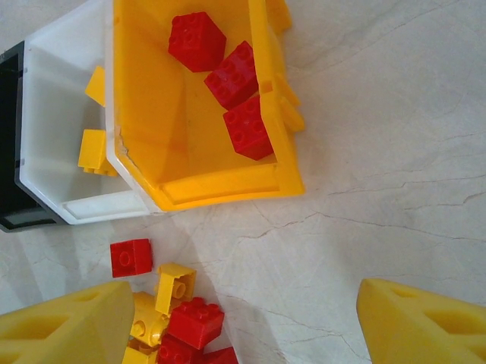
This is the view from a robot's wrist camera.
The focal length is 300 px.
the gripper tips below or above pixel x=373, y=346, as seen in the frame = Above
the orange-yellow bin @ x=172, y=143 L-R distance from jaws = Left 0.059 m
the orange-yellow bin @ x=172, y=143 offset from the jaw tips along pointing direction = 0.175 m
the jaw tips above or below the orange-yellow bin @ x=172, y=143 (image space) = Below
